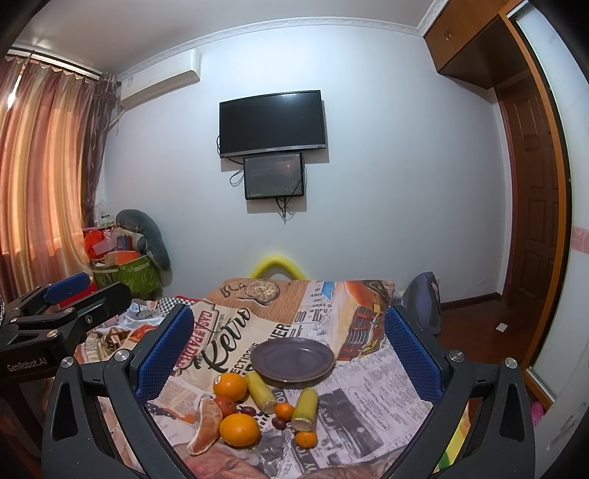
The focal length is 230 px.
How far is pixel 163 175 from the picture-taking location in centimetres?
157.4

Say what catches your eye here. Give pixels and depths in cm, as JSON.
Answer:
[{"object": "air conditioner", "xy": [162, 79], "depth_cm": 128.2}]

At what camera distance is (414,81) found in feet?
4.075

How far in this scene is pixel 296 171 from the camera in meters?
1.403

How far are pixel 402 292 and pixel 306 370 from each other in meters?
1.384

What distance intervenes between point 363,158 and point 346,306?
111.5cm

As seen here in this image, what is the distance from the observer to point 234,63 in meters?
1.356

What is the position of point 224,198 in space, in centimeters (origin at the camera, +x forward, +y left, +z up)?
(156.2, 45.1, 32.9)

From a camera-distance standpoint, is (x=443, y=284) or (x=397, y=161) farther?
(x=443, y=284)

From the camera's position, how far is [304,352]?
0.512 meters

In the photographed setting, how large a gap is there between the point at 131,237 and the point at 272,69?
1.675 m

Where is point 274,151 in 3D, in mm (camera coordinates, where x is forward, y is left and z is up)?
(1408, 91, 604)

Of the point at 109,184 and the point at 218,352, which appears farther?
the point at 109,184

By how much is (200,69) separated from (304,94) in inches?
37.45

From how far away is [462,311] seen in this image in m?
1.477

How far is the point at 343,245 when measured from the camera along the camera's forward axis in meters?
1.539

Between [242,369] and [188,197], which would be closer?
[242,369]

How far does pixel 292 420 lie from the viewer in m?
0.265
